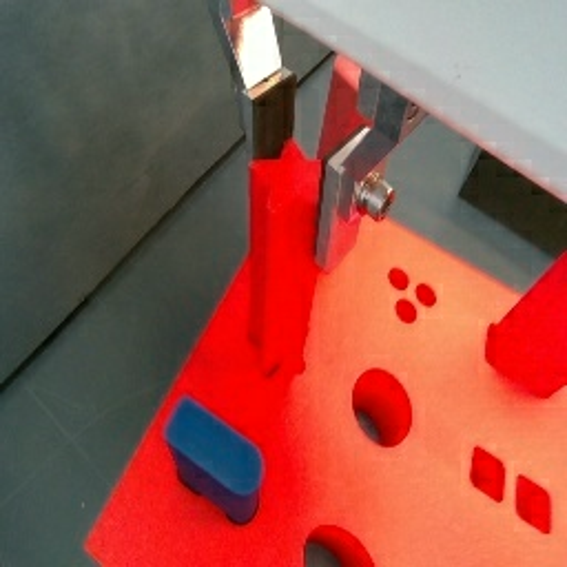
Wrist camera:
**Question:** For the log: distance between the spot at column 368, row 284 and the spot at column 162, row 430 in centimetres?
**Answer:** 14.9 centimeters.

**Question:** How far away does the spot at column 244, row 539 sit from the point where this was shot in centimetres?
**Answer:** 16.6 centimeters.

**Question:** Distance of the spot at column 457, row 198 from the lens in centimetres?
**Answer:** 36.9 centimeters.

**Question:** Next: the spot at column 178, row 286 or the spot at column 162, row 430, which is closer to the camera?
**Answer:** The spot at column 162, row 430.

**Question:** How far is the spot at column 178, row 286 located from the spot at column 269, row 193 in centimetres?
**Answer:** 17.1 centimeters.

